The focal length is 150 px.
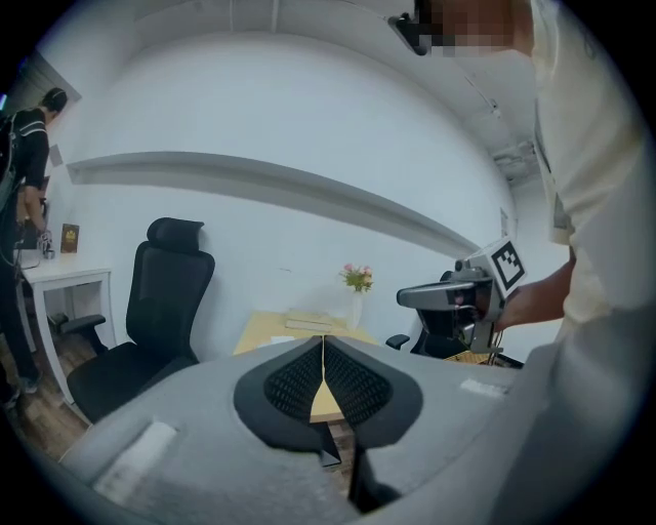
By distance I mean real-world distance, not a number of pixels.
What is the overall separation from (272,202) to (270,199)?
0.071 feet

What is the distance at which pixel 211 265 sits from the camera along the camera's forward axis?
0.624 metres

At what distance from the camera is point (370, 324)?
102.6 centimetres

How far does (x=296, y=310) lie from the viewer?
0.822 meters

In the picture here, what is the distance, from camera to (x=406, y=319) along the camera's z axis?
1130 mm

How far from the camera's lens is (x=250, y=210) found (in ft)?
2.564

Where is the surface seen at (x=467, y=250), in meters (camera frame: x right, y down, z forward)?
(1.596, -0.108, 1.401)

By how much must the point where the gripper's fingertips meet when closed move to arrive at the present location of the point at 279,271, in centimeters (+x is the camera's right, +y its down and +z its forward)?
(-27.8, 0.8, 72.9)

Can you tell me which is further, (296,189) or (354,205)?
(354,205)

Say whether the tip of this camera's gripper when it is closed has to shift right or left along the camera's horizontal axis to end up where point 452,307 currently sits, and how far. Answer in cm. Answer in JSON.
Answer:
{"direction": "right", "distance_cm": 16.1}

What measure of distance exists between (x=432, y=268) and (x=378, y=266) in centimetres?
58.8

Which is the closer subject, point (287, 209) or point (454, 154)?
point (287, 209)

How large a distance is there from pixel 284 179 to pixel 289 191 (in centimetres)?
7.3

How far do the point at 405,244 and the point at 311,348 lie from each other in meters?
1.188

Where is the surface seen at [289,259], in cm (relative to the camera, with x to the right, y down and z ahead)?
(-21.4, -0.1, 85.4)

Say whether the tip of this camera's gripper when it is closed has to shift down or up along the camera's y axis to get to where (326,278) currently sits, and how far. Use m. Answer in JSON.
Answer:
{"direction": "down", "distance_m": 0.056}

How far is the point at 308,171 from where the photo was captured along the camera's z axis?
707 millimetres

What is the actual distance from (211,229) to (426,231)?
1547 mm

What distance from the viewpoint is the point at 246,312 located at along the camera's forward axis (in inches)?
30.99

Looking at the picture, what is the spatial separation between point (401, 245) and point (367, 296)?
0.460m

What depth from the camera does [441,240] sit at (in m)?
1.235

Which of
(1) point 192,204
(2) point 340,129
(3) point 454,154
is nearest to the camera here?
(1) point 192,204

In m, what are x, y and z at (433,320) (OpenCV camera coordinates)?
(0.171, 0.098, 0.213)

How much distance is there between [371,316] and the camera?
1027 mm

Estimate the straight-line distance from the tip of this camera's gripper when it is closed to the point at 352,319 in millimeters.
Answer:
736

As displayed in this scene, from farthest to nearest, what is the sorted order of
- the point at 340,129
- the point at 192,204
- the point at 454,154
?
the point at 454,154
the point at 340,129
the point at 192,204
